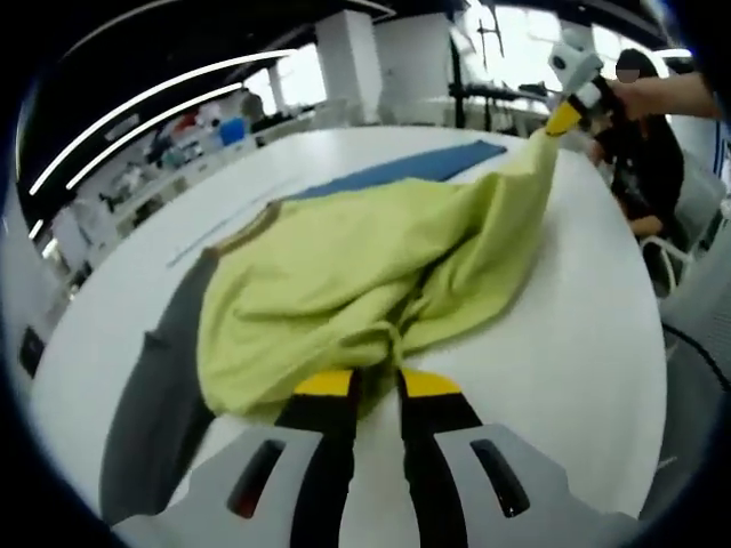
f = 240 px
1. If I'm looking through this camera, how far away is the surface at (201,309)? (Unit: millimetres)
185 mm.
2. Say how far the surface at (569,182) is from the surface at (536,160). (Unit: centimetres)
21.1 cm.
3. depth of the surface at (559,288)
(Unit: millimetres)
149 mm.
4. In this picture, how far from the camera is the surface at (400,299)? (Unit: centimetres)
15.8 cm.
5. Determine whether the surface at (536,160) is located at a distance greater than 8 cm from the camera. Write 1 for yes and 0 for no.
1
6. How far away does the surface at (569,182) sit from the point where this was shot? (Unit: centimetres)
28.1 cm.
